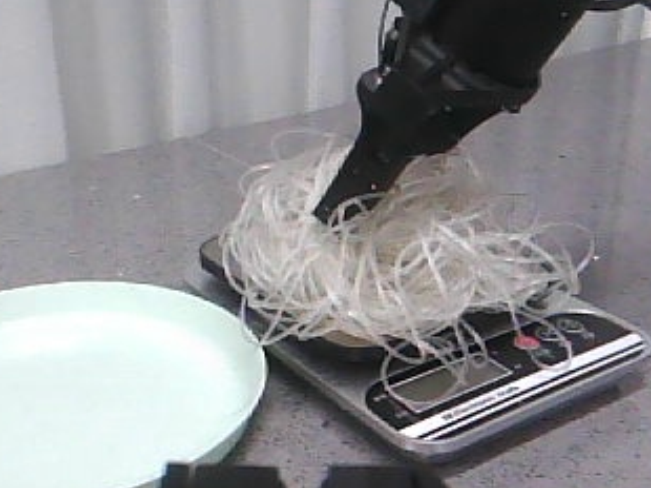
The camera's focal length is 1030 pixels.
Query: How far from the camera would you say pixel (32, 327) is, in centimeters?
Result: 51.1
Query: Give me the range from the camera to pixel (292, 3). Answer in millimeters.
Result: 875
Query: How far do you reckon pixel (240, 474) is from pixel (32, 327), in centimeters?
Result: 42.5
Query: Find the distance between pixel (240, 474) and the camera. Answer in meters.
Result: 0.109
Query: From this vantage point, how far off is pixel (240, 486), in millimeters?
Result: 106
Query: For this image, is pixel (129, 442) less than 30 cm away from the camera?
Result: no
